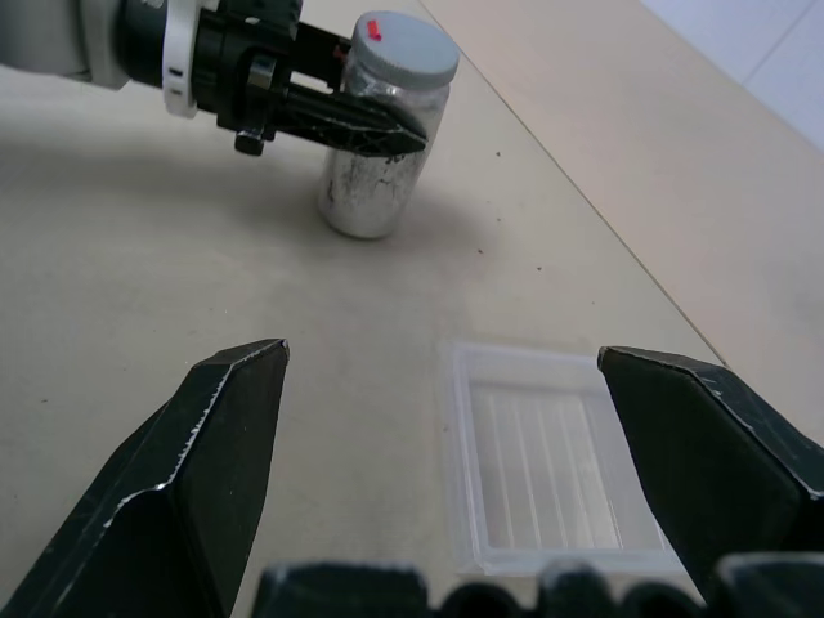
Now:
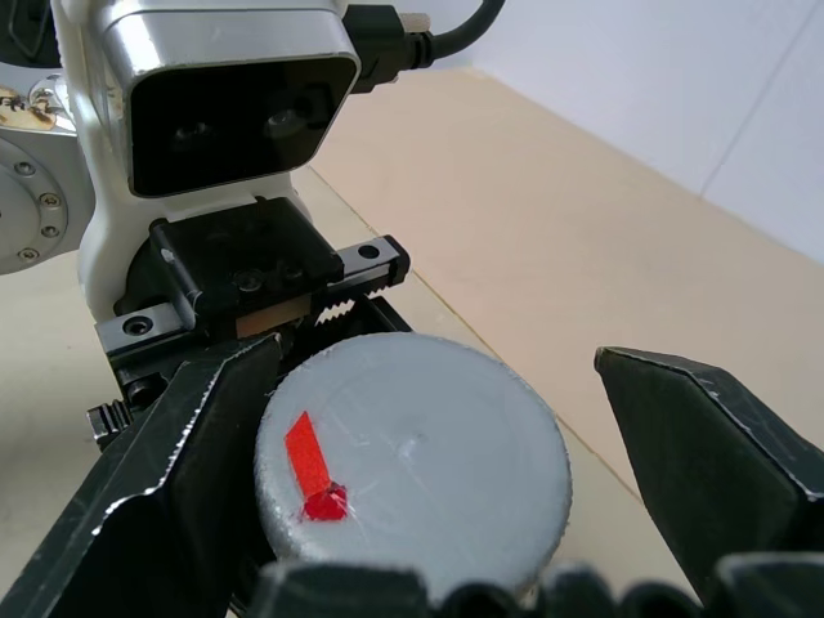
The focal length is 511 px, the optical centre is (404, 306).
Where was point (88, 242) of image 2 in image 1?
out of view
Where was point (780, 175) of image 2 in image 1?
out of view
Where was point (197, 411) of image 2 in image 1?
on the gripper
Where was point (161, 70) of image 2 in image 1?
out of view
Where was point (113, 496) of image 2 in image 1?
on the gripper
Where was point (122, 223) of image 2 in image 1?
out of view
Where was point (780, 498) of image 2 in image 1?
on the gripper
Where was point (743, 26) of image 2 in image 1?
out of view
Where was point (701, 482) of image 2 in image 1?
on the gripper
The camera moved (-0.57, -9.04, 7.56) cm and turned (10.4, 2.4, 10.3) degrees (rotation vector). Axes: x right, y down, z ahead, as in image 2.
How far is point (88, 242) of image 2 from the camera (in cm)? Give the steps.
In image 1: out of view, so can't triangulate
Estimated depth ≈ 12.6 cm
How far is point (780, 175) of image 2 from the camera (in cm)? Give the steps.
In image 1: out of view, so can't triangulate
Estimated depth ≈ 51.6 cm
